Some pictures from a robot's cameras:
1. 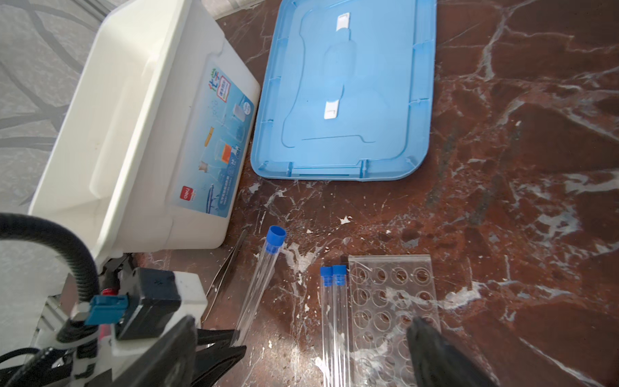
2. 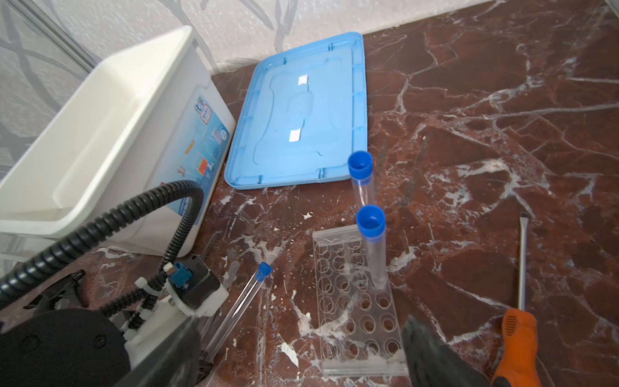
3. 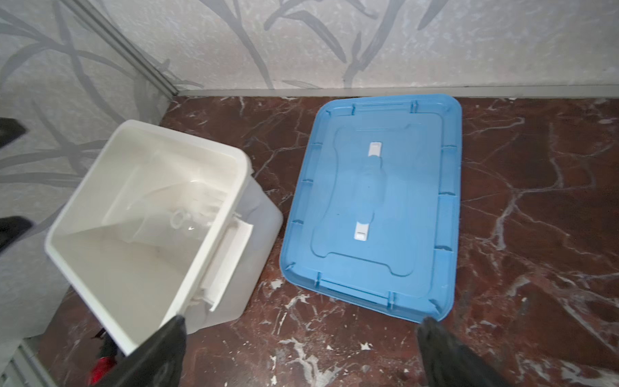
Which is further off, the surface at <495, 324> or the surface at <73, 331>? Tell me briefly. It would be the surface at <73, 331>.
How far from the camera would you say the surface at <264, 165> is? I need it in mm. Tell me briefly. Its depth is about 486 mm.
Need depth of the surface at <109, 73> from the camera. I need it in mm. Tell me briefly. Approximately 604 mm.
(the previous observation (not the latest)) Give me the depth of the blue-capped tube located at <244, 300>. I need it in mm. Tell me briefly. It's about 302 mm away.
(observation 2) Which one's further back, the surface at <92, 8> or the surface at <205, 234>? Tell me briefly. That's the surface at <92, 8>.
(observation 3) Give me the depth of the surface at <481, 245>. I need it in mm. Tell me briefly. Roughly 316 mm.
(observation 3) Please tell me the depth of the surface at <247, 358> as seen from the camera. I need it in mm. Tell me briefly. Looks like 356 mm.
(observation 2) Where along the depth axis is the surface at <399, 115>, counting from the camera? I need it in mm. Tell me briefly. Approximately 368 mm.
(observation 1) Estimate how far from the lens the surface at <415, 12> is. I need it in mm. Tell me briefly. I'd estimate 310 mm.
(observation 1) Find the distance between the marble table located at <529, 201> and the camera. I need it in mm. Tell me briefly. Estimated at 221 mm.
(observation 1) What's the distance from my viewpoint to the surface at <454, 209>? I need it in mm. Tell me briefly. 244 mm.
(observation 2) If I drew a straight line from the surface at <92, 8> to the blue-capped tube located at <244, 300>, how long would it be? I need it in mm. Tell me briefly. Somewhere around 779 mm.
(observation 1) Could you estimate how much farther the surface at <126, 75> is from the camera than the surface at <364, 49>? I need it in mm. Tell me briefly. It's 53 mm deeper.
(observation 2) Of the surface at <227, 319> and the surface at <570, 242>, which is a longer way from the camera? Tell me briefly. The surface at <227, 319> is the farther one.
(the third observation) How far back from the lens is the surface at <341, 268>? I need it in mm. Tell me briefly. Somewhere near 355 mm.
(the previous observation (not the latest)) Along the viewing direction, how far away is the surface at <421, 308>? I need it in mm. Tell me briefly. The camera is 243 mm from the surface at <421, 308>.
